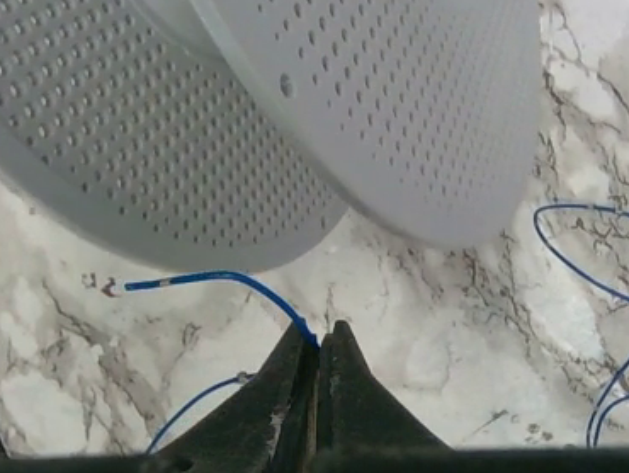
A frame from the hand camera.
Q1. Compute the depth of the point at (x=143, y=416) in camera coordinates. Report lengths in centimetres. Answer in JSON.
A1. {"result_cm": 33.9}

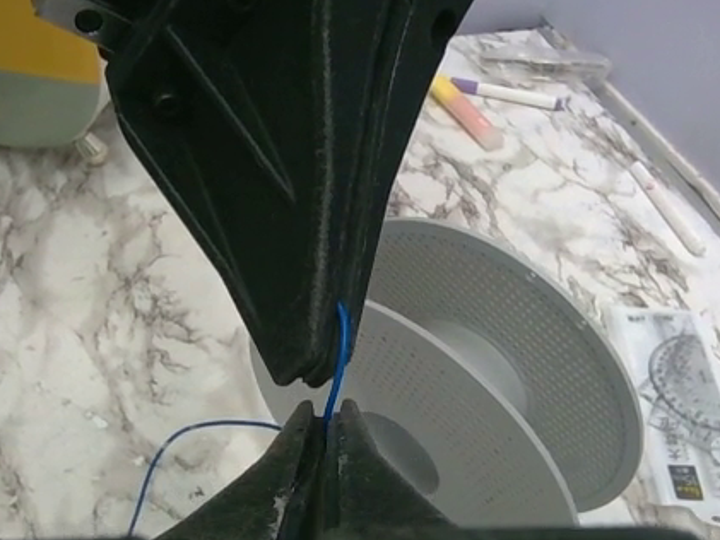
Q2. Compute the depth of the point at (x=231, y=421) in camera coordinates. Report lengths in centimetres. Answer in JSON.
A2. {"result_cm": 45.1}

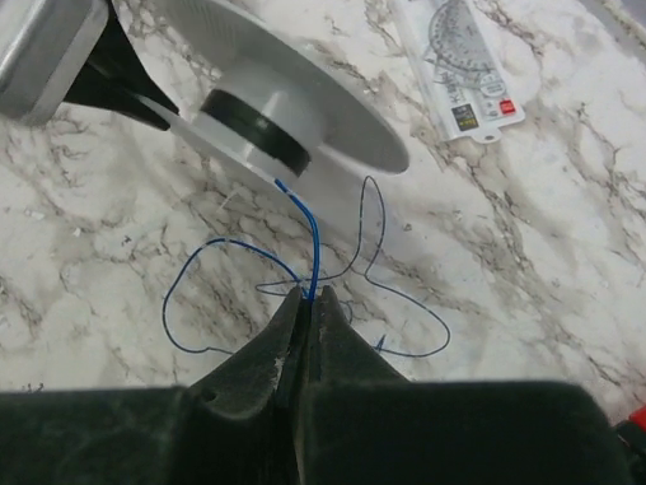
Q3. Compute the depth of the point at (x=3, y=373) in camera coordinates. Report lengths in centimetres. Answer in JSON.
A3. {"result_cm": 41.3}

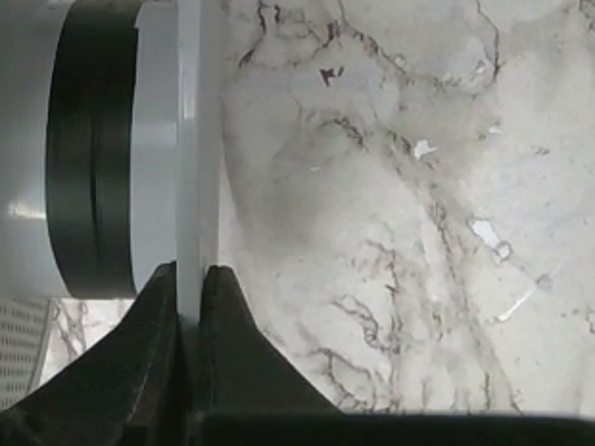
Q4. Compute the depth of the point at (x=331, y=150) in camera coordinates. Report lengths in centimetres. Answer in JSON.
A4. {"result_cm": 30.8}

